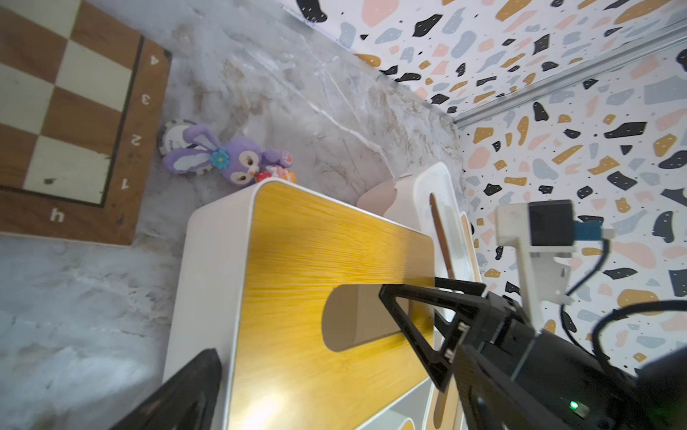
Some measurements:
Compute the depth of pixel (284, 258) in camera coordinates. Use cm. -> 12.0 cm
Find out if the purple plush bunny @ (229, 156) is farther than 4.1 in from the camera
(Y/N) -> Y
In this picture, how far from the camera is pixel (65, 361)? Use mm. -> 131 mm
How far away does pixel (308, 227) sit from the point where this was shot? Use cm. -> 13.2 cm
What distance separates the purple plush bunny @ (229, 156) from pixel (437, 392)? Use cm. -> 37.8 cm
